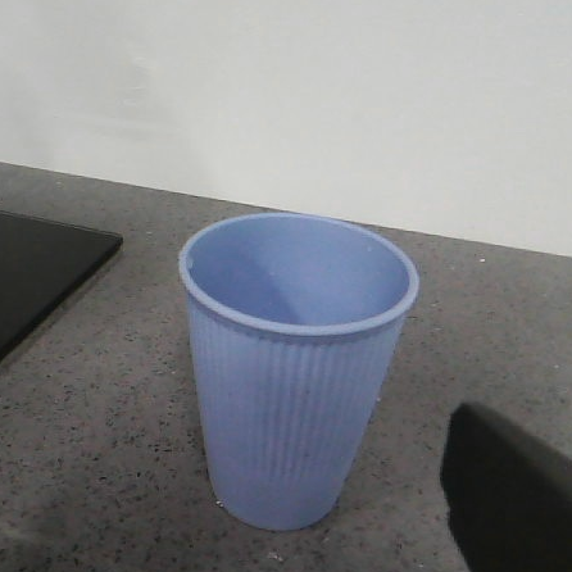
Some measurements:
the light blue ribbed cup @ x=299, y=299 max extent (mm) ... 118
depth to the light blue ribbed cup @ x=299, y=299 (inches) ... 9.8
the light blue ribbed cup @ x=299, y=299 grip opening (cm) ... 6.7
